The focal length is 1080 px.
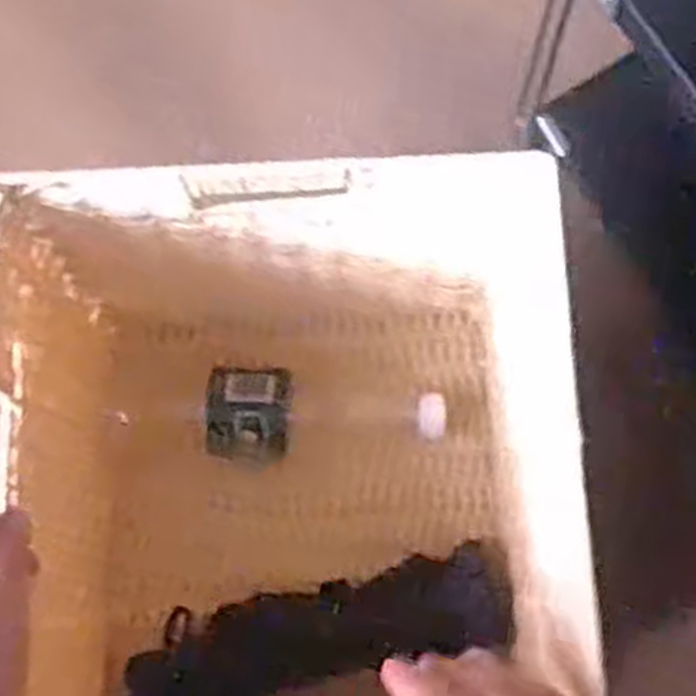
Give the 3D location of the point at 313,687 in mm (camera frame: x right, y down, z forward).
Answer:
(-23, 232, 750)

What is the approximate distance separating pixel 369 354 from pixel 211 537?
172 millimetres

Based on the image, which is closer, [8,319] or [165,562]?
[8,319]

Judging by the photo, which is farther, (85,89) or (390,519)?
(85,89)

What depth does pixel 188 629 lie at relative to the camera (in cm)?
74.7

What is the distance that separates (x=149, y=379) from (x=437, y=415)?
206mm

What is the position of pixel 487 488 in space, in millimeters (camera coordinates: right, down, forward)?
(101, 102, 787)

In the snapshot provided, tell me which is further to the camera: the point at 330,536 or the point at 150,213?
the point at 330,536

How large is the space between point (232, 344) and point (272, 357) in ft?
0.104

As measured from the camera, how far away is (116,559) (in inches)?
29.12

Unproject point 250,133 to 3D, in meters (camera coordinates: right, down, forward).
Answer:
(-0.097, -0.215, 1.083)

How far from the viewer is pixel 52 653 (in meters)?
0.616

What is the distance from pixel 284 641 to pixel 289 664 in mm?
15

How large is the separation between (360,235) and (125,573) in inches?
11.34

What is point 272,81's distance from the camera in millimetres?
1076

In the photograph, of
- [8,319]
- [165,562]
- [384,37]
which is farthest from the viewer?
[384,37]

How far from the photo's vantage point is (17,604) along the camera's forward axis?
49.7cm

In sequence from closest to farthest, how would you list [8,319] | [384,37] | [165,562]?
1. [8,319]
2. [165,562]
3. [384,37]

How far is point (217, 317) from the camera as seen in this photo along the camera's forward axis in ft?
2.640

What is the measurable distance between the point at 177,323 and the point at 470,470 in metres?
0.238

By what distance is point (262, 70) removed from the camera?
3.539ft

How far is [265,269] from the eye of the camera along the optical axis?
728 mm

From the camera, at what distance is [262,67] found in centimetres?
107.8
